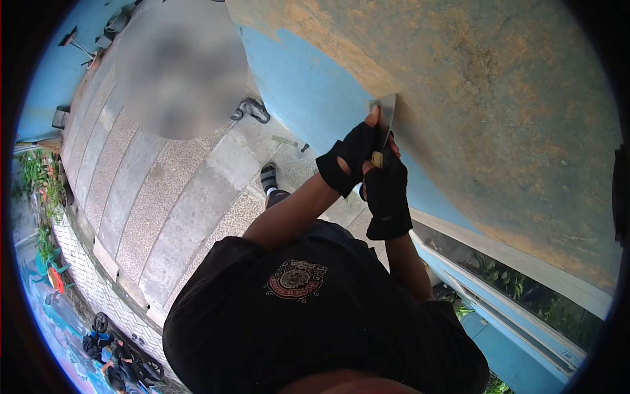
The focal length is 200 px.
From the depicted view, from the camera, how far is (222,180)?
1.390 meters

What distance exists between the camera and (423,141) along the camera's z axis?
12.51 inches

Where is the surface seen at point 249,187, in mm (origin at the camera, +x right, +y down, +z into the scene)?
(-528, -61, 1445)

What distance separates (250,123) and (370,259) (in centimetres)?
133.8

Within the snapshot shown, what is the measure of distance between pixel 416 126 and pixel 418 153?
0.251ft

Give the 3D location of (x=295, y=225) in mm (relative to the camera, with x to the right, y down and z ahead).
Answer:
(-47, 57, 377)

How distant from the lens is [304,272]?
0.265m

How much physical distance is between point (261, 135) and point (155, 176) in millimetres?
994

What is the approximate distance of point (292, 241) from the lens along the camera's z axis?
389mm

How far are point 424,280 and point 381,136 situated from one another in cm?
29.6

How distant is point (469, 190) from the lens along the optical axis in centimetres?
30.7

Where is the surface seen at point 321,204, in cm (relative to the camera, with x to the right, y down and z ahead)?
(0.2, 1.7, 37.1)

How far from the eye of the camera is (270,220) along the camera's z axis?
382 mm

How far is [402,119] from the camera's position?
0.316 meters

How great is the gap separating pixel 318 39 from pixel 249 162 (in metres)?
1.260

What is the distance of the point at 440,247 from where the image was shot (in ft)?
5.745

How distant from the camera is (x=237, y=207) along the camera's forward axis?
1.444 meters
